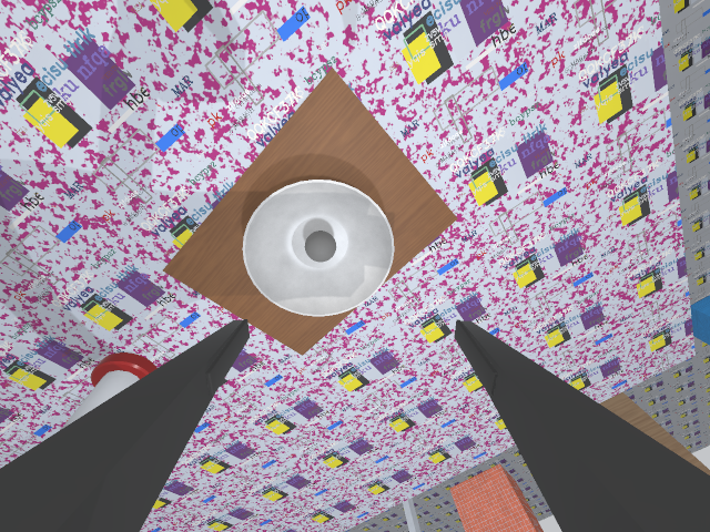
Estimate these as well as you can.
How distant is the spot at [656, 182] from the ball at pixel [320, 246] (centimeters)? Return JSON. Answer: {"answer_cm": 52.5}
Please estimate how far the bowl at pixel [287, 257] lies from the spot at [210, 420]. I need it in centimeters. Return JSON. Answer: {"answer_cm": 39.0}
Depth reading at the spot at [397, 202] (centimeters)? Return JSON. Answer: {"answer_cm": 40.8}
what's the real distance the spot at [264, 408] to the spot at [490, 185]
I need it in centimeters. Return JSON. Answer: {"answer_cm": 56.2}
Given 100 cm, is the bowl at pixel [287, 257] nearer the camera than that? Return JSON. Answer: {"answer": true}
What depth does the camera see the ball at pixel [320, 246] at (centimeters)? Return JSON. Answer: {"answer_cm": 37.5}
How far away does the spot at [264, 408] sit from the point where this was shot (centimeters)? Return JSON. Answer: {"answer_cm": 56.7}
